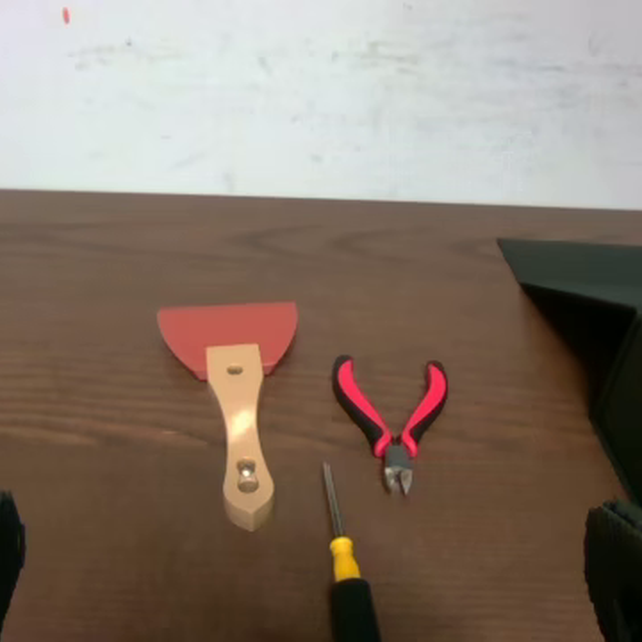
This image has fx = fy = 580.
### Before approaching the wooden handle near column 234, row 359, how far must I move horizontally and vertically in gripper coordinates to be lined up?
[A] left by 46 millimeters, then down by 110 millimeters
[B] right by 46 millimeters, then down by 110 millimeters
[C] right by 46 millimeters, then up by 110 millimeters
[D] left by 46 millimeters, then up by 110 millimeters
A

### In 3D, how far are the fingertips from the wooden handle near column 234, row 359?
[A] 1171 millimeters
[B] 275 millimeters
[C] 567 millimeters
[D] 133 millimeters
B

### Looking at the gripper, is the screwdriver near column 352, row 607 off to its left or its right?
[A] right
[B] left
A

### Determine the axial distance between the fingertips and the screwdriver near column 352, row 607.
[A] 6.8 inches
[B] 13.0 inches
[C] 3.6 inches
C

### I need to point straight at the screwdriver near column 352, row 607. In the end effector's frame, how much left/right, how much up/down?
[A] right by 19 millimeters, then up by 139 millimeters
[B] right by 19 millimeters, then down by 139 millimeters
B

